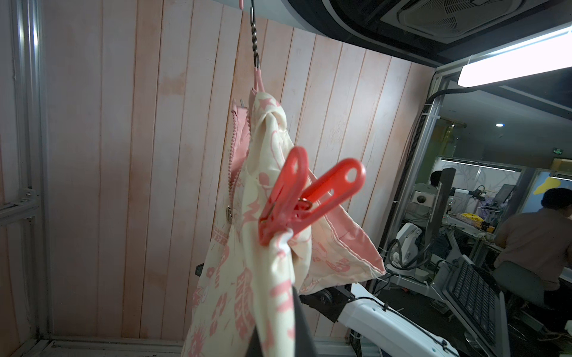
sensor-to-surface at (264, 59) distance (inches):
21.5
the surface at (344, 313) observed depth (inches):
14.0
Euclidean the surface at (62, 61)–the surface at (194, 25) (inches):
12.4
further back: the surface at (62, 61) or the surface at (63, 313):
surface at (63, 313)
